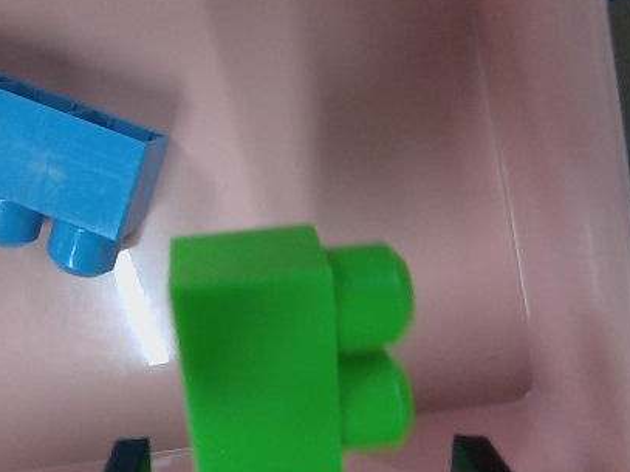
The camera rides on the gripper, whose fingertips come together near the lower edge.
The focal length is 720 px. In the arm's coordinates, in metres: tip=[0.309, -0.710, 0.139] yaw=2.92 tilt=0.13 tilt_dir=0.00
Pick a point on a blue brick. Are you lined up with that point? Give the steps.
Blue brick: pixel (37, 157)
Going straight down, the gripper lands at: (302, 445)
Error right in the image ≈ -0.097 m
Error up in the image ≈ 0.065 m
Image right, in the arm's axes = (cos(yaw), sin(yaw)) = (cos(2.92), sin(2.92)) = (-0.976, 0.220)
Image up, in the arm's axes = (-sin(yaw), cos(yaw)) = (-0.220, -0.976)
Move = error right · image right + error up · image up = -0.097 · (-0.976, 0.220) + 0.065 · (-0.220, -0.976) = (0.080, -0.085) m
Target = tip + move = (0.309, -0.710) + (0.080, -0.085) = (0.389, -0.795) m
Distance to move = √(0.080² + (-0.085)²) = 0.117 m
Lined up (within 0.02 m)? 0.117 ≥ 0.02, so no
